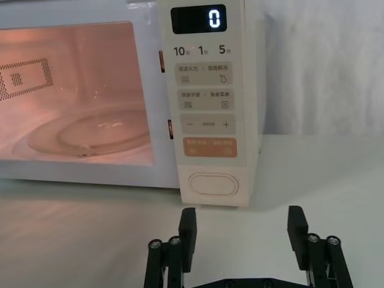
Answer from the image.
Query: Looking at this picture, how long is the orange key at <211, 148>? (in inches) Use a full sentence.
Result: The longest measurement of the orange key at <211, 148> is around 2.3 in.
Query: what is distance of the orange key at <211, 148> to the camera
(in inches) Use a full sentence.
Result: Judging by eye, the orange key at <211, 148> is 12.1 in from the camera.
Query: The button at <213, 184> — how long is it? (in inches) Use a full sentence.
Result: The longest measurement of the button at <213, 184> is around 2.3 in.
